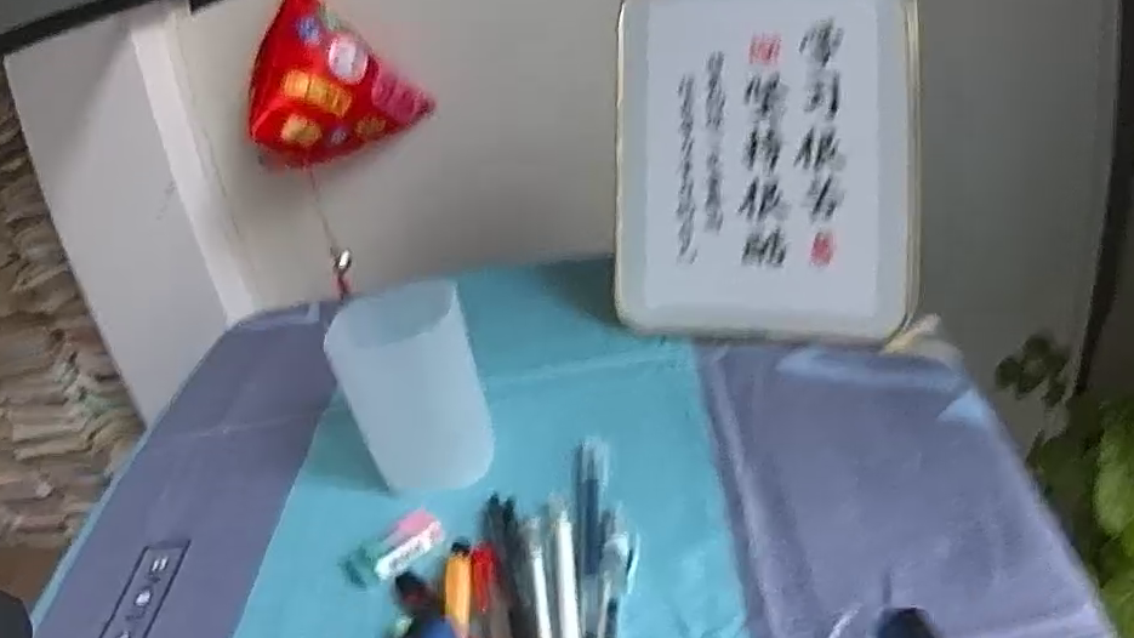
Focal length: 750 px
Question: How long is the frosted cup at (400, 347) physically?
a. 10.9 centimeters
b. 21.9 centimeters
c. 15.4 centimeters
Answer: a. 10.9 centimeters

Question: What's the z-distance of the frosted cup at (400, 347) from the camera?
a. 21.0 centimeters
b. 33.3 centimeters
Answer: b. 33.3 centimeters

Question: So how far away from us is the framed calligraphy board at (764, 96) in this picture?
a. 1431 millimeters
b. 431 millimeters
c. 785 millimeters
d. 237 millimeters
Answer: b. 431 millimeters

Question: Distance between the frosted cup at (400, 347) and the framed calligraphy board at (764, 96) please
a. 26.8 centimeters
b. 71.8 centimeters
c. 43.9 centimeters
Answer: a. 26.8 centimeters

